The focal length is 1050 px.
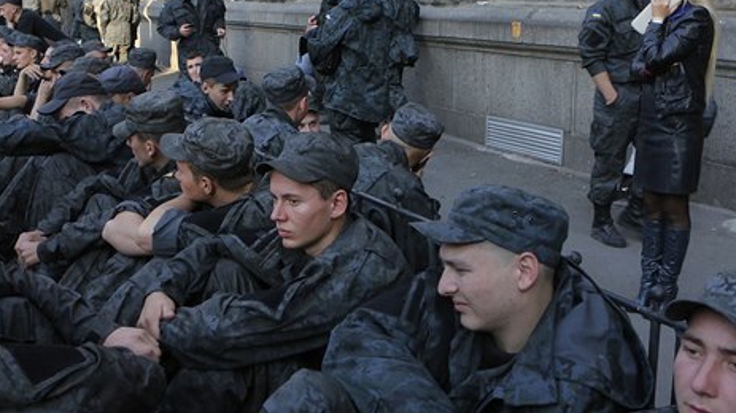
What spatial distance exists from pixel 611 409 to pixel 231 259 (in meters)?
1.69

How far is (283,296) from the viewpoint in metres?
3.45

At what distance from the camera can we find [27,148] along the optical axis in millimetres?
5892

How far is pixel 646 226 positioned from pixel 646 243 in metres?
0.09

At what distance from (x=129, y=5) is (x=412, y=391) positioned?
16787mm

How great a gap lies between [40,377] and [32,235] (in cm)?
262

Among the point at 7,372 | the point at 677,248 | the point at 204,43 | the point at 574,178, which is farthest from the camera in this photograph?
the point at 204,43

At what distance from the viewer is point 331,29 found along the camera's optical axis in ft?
30.3

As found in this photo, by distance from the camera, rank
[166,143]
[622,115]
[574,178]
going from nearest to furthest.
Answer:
[166,143]
[622,115]
[574,178]

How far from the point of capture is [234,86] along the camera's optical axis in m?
7.17

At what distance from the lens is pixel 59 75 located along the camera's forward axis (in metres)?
8.01

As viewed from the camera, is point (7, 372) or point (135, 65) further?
point (135, 65)

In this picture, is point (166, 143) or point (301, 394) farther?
point (166, 143)

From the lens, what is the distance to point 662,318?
278 cm

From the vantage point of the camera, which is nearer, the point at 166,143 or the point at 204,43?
the point at 166,143

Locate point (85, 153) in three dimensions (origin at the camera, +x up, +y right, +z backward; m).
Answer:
(0.31, -1.62, -5.99)

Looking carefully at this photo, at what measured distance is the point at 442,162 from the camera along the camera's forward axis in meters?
9.79

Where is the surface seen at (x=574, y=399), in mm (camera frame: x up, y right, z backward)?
(-483, 516, -2640)

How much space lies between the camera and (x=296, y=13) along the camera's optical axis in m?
13.5

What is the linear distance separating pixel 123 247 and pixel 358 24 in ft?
17.0

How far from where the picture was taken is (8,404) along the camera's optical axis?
8.54 ft

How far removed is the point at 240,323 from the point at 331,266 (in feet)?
1.16

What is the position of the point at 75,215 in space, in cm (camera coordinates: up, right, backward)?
(-4, -147, -524)
